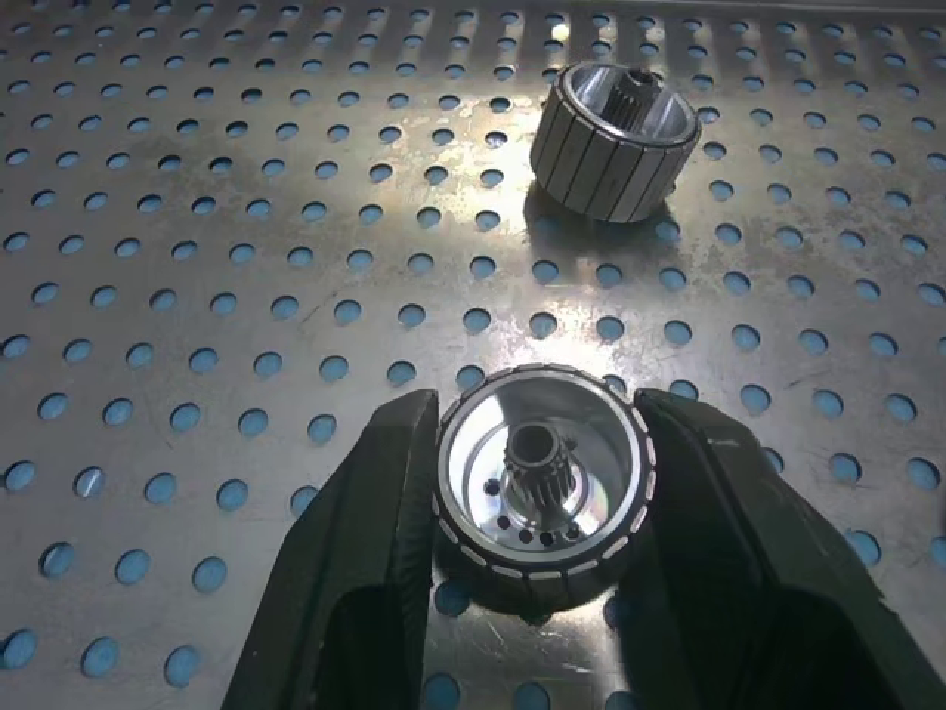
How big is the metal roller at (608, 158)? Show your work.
Real size ≈ 3.7 cm
Edges: (590, 215), (639, 70)
Size in the image = √((639 − 590)² + (215 − 70)²) = 153 px
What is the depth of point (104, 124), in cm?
17.0
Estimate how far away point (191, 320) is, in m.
0.13
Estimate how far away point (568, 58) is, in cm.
18.6
